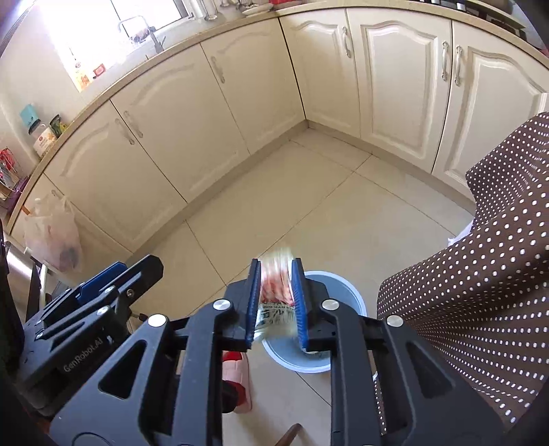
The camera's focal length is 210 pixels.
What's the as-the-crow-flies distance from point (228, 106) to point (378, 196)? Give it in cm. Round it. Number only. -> 80
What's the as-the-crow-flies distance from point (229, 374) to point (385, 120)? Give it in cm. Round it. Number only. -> 115
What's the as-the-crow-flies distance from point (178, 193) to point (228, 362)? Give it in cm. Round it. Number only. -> 79
